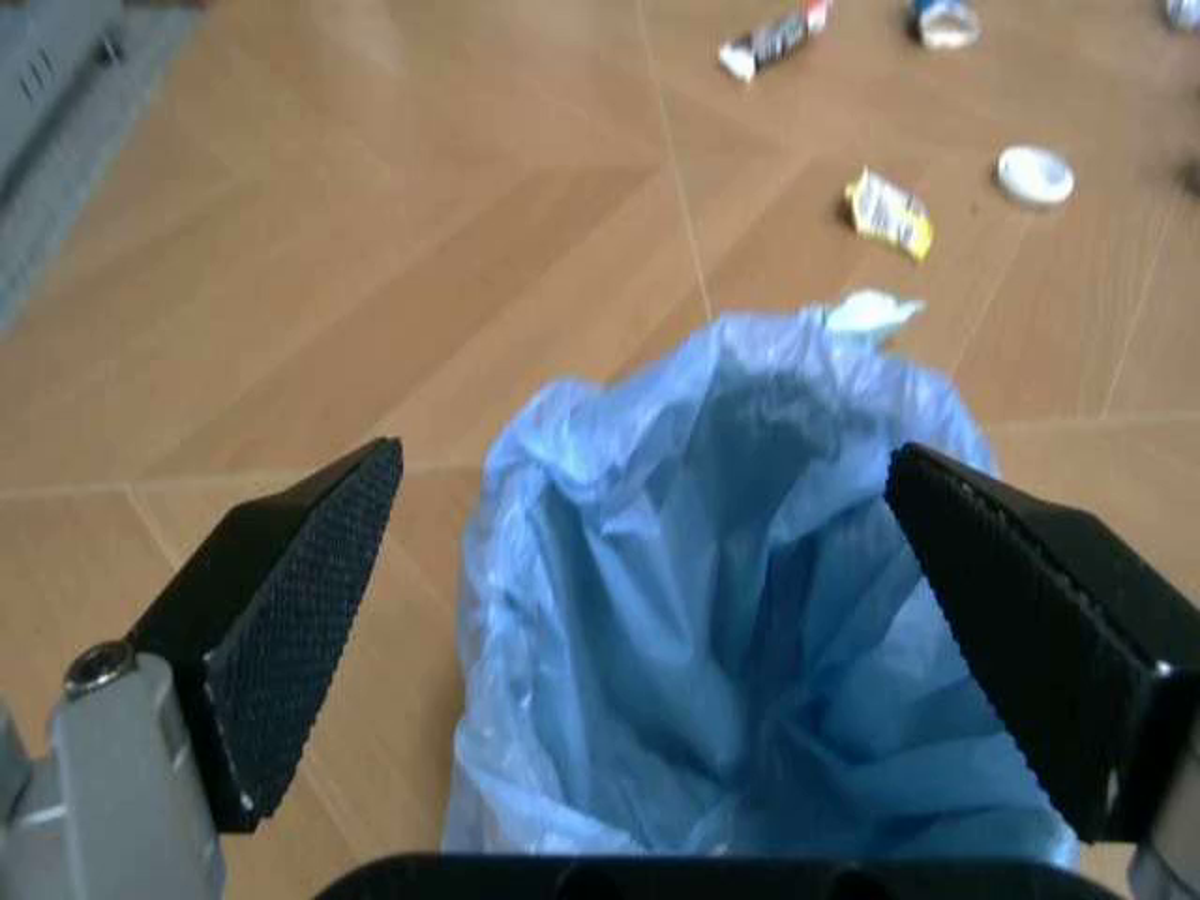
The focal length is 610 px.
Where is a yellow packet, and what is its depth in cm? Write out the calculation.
Pixel: (885, 210)
Endpoints: (846, 193), (933, 236)
Apparent size = sqrt((933 - 846)^2 + (236 - 193)^2) = 97 px
Actual size: about 11.9 cm
Depth = focal length * actual size / apparent size = 610 * 11.9 / 97 = 74.8 cm
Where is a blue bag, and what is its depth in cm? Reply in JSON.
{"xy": [715, 664], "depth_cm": 40.9}
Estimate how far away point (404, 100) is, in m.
0.93
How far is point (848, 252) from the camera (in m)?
0.77
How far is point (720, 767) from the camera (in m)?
0.42
